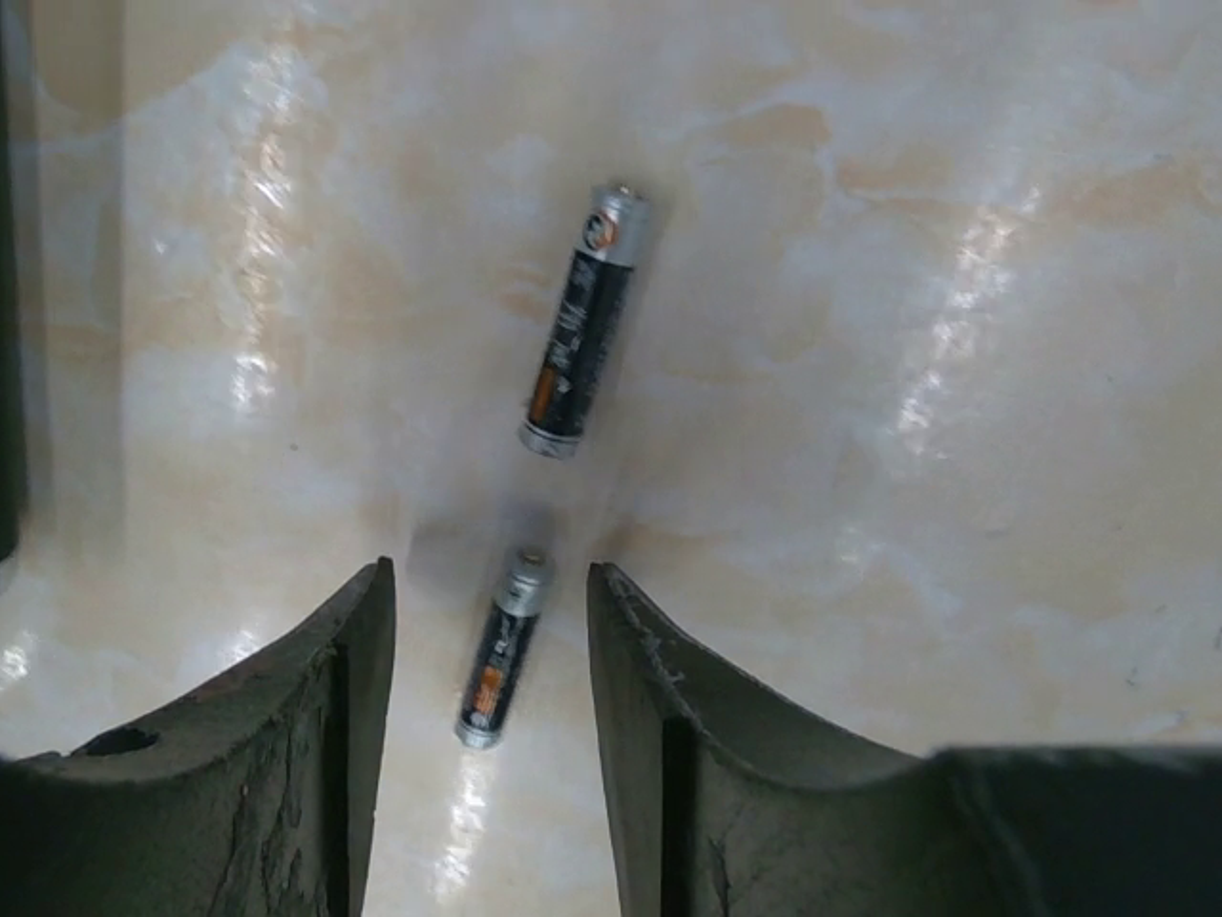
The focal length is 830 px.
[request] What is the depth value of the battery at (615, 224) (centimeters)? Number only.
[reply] 12.1
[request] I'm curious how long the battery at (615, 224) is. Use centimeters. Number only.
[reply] 4.3
